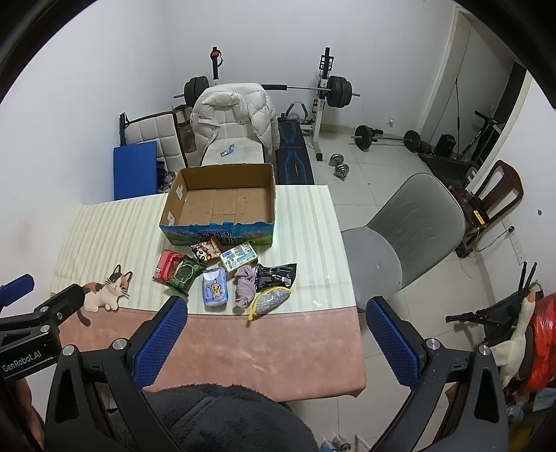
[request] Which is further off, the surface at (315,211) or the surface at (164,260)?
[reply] The surface at (315,211)
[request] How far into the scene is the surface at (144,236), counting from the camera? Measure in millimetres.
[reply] 621 millimeters
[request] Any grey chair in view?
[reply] Yes
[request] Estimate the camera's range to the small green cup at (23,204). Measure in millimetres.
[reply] No small green cup in view, so I can't say.
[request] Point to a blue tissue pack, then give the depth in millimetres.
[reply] (215,288), 537 millimeters
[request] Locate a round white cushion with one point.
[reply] I don't see the round white cushion anywhere in the frame.
